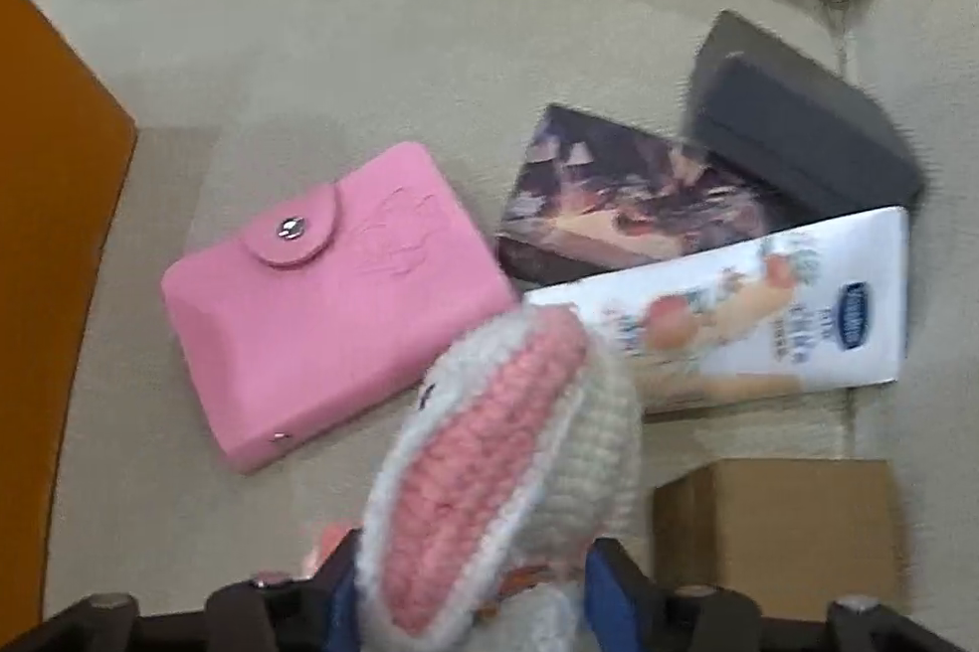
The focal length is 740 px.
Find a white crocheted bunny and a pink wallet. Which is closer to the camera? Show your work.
White crocheted bunny: at (497, 464), depth ≈ 12.8 cm
Pink wallet: at (336, 298), depth ≈ 22.5 cm
Comparison: 12.8 < 22.5
Answer: white crocheted bunny
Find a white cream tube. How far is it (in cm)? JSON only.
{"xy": [777, 303], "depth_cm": 19.9}
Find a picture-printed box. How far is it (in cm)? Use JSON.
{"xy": [627, 194], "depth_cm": 22.9}
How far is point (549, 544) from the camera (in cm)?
13.1
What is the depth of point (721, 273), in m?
0.199
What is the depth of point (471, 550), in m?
0.124
